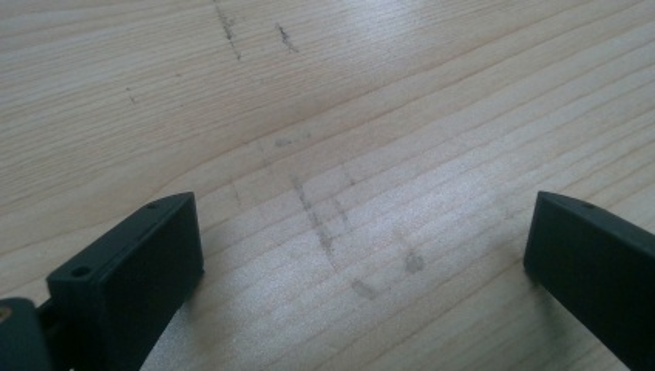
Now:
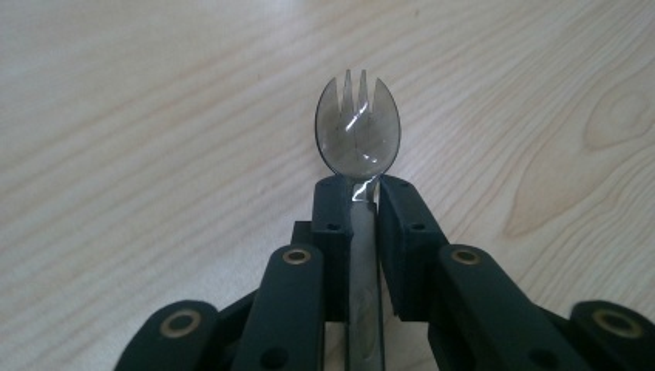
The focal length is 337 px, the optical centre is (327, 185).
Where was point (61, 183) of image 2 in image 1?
[494, 74]
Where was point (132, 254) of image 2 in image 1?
[587, 144]
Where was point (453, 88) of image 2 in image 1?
out of view
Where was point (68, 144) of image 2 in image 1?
[489, 43]
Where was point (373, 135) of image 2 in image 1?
out of view
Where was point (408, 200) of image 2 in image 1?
on the gripper
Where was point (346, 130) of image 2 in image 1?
out of view
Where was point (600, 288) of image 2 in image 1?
out of view
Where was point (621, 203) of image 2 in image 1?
out of view
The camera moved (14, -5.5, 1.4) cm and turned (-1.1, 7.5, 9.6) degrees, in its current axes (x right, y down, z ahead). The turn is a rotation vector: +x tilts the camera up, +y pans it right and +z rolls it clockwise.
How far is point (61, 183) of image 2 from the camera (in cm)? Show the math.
In image 1: (494, 74)
Lens distortion: small
Without the rotation = (494, 74) rotated by (1.1, -7.5, -9.6) degrees = (423, 51)
Shift in x = 423 − 61 = 362 px
Pixels from centre = 423 − 327 = 96 px
Depth = (focal length × move right − pixels from centre × move ahead) ÷ shift = (337 × 14 − 96 × 1.4) ÷ 362 = (4718 − 134.4) ÷ 362 = 4583.6 ÷ 362 = 12.7 cm
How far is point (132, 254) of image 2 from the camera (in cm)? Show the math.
In image 1: (587, 144)
Lens distortion: small
Without the rotation = (587, 144) rotated by (1.1, -7.5, -9.6) degrees = (514, 105)
Shift in x = 514 − 132 = 382 px
Pixels from centre = 514 − 327 = 187 px
Depth = (focal length × move right − pixels from centre × move ahead) ÷ shift = (337 × 14 − 187 × 1.4) ÷ 382 = (4718 − 261.8) ÷ 382 = 4456.2 ÷ 382 = 11.7 cm
